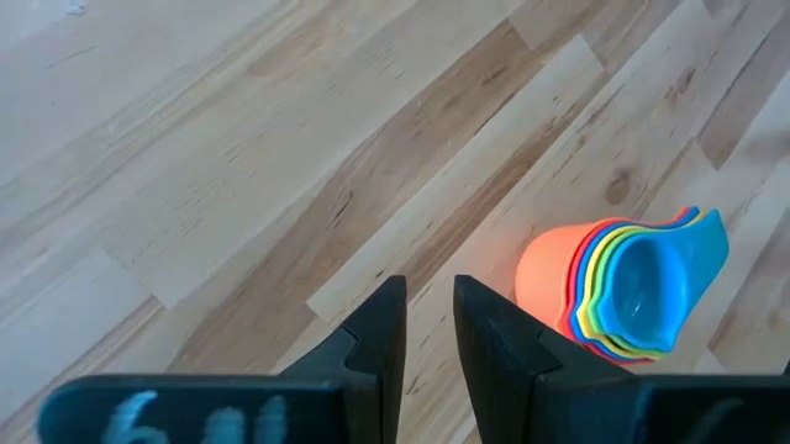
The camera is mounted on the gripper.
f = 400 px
Where does the orange cup sit laterally compared with the fingertips in centimetres?
Looks like 7.7 cm to the right.
Robot, how far forward along the approach axis is the orange cup from your fingertips in centimetres?
Estimated 11.8 cm.
